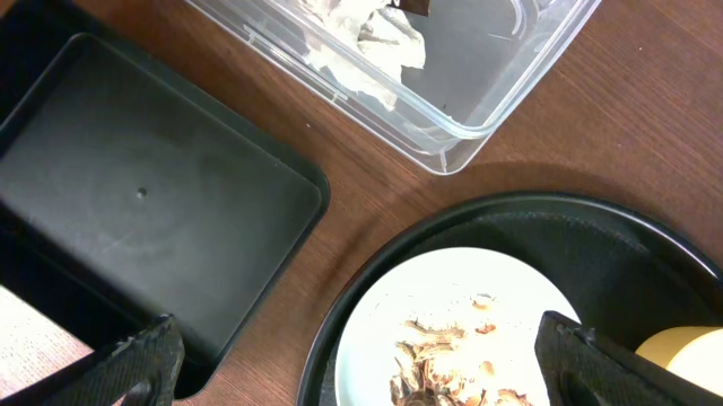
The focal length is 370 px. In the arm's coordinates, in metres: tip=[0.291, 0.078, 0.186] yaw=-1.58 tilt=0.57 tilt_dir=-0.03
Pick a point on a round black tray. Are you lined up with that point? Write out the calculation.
Round black tray: at (638, 282)
Going straight down, the gripper lands at: (358, 276)
Offset right in the picture ≈ 0.222 m
Offset up in the picture ≈ -0.005 m
Picture right, in the arm's axes = (cos(yaw), sin(yaw)) = (cos(-1.58), sin(-1.58)) = (-0.009, -1.000)
Picture up, in the arm's axes = (-sin(yaw), cos(yaw)) = (1.000, -0.009)
Move = offset right × picture right + offset up × picture up = 0.222 × (-0.009, -1.000) + (-0.005) × (1.000, -0.009) = (-0.007, -0.222) m
New position = tip + move = (0.291, 0.078) + (-0.007, -0.222) = (0.284, -0.144) m
Length of the move = √((-0.007)² + (-0.222)²) = 0.222 m
Lined up (within 0.02 m)? 0.222 ≥ 0.02, so no
